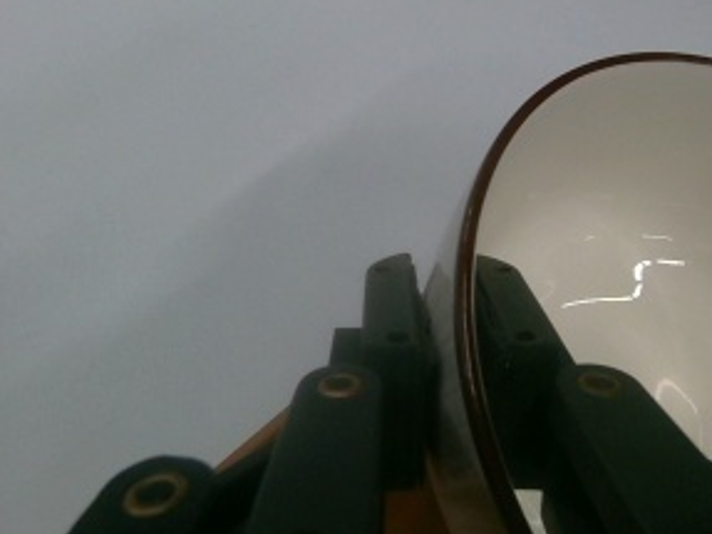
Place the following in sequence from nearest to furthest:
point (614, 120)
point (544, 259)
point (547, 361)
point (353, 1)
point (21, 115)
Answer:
1. point (547, 361)
2. point (614, 120)
3. point (544, 259)
4. point (21, 115)
5. point (353, 1)

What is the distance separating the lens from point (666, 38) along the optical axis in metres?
0.21

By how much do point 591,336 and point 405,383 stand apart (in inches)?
2.71

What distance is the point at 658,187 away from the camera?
0.11 meters

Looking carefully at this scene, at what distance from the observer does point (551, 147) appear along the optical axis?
0.315 feet

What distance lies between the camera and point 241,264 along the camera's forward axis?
135 millimetres

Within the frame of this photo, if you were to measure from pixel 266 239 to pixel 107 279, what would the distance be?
0.124 ft

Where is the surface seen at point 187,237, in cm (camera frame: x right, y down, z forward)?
(-4.1, -0.7, 13.5)

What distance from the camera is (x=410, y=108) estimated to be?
0.553ft

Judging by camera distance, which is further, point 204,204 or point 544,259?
point 204,204

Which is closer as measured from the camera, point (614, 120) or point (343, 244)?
point (614, 120)

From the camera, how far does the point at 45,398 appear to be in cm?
11.4

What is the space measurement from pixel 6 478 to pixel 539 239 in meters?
0.12

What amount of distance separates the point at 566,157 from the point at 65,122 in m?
0.12

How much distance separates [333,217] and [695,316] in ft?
0.30

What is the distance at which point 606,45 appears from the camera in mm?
204

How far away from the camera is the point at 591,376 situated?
64 millimetres

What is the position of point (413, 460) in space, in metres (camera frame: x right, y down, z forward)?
(0.008, 0.026, 0.072)

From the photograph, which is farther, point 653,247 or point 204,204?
point 204,204

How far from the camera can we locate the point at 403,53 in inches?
6.99

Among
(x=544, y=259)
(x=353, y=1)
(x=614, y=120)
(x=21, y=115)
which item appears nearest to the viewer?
(x=614, y=120)

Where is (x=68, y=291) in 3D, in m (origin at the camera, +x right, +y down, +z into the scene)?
(-0.064, 0.006, 0.124)
